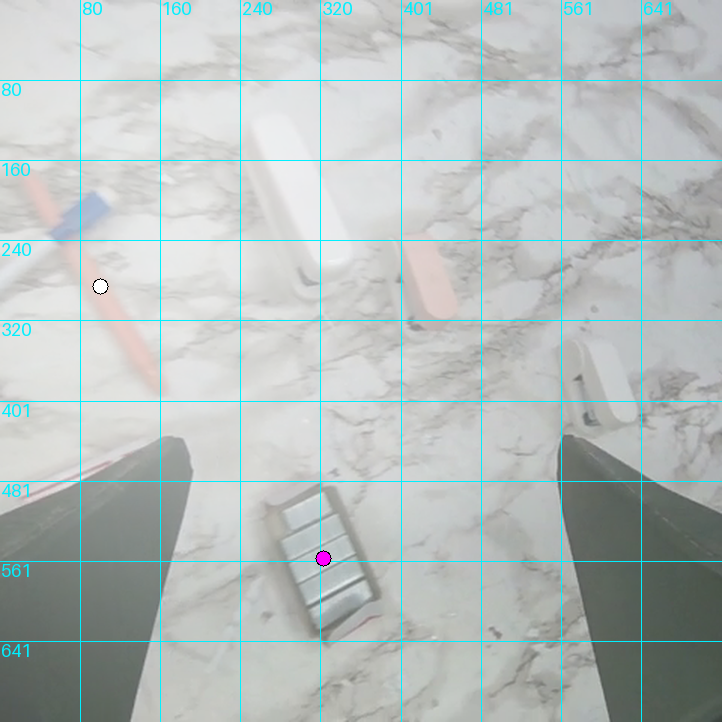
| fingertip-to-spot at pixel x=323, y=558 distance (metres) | 0.23 |
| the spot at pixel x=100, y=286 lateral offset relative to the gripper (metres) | left 0.15 |
